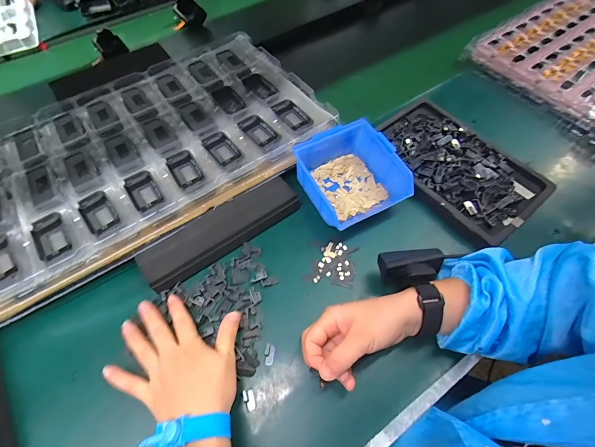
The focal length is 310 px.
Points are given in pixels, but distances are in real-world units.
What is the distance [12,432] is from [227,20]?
91.8 cm

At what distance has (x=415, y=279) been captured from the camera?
0.34 meters

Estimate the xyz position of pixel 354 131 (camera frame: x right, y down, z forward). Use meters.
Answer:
(0.083, -0.135, 0.462)

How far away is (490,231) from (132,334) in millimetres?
467

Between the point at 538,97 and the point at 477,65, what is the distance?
122 mm

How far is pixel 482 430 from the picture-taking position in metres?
0.25

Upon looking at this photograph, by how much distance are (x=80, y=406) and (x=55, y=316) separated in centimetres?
10.7

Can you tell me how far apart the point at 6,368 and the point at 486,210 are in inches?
24.05

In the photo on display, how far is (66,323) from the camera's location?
37.5 cm

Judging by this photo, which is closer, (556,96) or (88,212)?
(88,212)

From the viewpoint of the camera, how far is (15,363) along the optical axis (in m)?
0.35

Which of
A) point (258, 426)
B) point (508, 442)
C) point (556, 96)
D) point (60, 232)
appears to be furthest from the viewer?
point (556, 96)

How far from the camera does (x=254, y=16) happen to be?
0.86 m

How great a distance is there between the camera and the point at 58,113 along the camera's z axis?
49.8 cm

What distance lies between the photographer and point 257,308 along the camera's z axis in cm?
38.4

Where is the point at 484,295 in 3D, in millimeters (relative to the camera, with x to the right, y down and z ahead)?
(193, 74, 324)

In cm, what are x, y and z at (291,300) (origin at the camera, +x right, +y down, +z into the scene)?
(-0.8, 9.6, 39.1)

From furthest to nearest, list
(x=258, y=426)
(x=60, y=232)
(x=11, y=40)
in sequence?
(x=11, y=40)
(x=60, y=232)
(x=258, y=426)

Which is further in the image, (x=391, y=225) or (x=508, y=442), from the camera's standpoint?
(x=391, y=225)

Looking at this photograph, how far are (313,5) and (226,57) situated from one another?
0.49m

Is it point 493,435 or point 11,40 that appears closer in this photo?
point 493,435

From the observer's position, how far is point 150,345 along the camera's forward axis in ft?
1.12

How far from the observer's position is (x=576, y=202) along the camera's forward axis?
18.17 inches
